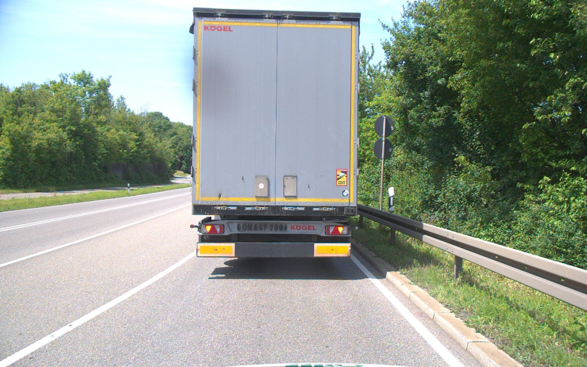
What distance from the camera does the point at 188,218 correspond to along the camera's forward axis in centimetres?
1886

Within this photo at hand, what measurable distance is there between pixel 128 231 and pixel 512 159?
10.6 m

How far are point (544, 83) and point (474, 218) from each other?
3.86 meters

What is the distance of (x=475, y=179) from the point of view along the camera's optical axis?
38.7 feet

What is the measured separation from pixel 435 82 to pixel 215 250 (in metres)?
8.98

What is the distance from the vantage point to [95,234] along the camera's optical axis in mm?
13419

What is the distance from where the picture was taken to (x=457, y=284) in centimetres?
678

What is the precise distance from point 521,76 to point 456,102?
380cm

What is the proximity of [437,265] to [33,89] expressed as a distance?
7547cm

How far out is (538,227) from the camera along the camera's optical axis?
9215 mm

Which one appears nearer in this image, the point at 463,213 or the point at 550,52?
the point at 550,52

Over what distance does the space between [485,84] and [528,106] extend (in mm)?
1174

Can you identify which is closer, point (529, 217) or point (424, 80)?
point (529, 217)

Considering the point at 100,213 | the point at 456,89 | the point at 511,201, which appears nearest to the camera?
the point at 511,201

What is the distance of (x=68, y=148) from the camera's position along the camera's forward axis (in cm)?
5052

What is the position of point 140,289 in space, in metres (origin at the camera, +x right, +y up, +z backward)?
(-2.19, -1.43, -6.84)

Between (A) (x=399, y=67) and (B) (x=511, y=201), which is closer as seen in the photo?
(B) (x=511, y=201)

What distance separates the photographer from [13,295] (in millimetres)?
6373

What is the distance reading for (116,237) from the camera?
12.8 meters

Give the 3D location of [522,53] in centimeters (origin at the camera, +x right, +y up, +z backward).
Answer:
(461, 248, -1016)

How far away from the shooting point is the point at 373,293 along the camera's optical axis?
6.91 metres

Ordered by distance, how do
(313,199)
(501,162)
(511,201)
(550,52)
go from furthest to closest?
(501,162) > (511,201) > (550,52) > (313,199)

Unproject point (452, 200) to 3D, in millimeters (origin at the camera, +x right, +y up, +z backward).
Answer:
(4466, -545, -14356)
